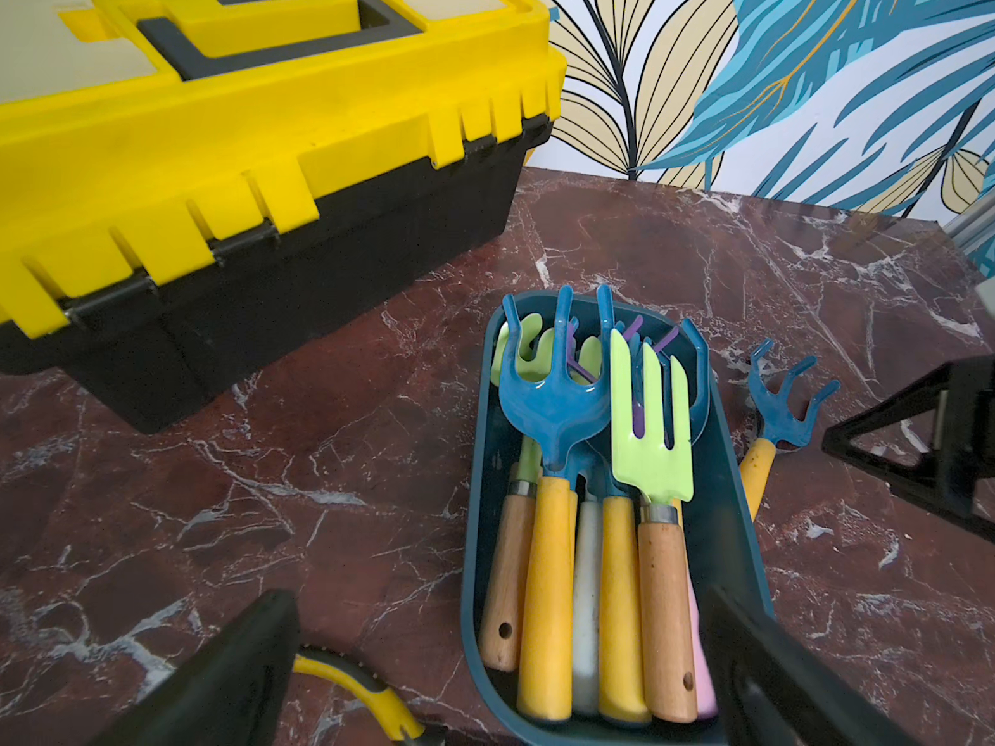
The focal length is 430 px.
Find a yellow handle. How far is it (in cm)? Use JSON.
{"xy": [543, 686], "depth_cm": 19.7}
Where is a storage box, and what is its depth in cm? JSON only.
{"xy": [721, 541], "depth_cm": 26.2}
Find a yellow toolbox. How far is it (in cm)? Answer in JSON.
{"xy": [184, 169], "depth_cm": 17.6}
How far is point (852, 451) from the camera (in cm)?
24.6
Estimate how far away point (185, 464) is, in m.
0.266
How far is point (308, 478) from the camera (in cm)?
27.6
